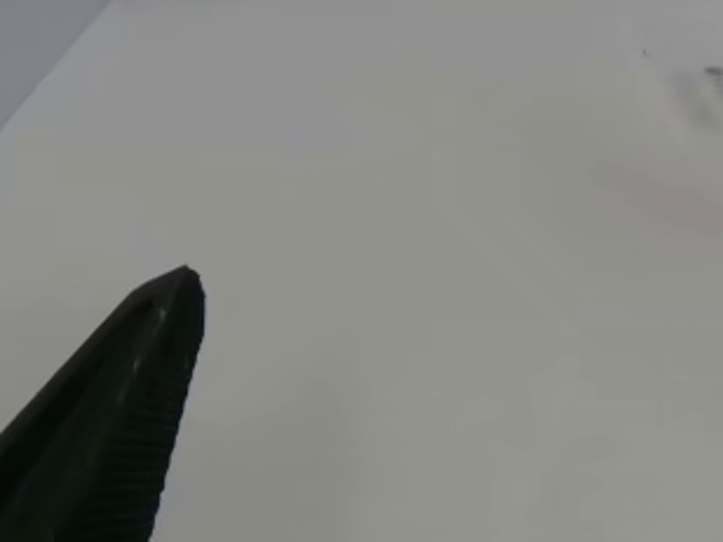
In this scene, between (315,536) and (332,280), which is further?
(332,280)

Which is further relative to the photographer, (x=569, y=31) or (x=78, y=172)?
(x=569, y=31)

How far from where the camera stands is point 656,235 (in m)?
0.36

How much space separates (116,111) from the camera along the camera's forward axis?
48.4 centimetres

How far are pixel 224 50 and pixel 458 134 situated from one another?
20.0 cm

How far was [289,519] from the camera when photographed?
0.25 meters

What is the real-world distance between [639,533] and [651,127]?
0.27 m

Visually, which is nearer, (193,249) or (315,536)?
(315,536)

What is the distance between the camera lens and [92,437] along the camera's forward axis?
8.3cm

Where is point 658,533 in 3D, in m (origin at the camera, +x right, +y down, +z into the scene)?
(0.097, 0.086, 0.236)

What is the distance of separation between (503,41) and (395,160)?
17.4 centimetres

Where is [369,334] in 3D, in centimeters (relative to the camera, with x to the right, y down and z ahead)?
(0.4, 2.7, 31.7)

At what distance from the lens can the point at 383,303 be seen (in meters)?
0.33

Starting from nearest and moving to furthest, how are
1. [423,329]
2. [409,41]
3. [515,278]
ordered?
[423,329], [515,278], [409,41]

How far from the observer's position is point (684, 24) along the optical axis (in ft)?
1.81

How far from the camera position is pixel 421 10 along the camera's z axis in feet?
1.92

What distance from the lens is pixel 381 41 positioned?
546 millimetres

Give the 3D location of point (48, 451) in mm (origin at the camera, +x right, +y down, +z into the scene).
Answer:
(-33, 19, 81)

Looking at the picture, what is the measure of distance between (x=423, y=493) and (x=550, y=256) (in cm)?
14.3

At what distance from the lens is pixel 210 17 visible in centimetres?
59.5

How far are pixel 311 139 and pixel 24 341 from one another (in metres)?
0.19

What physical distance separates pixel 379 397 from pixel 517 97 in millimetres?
257

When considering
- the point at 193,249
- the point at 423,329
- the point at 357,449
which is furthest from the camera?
the point at 193,249
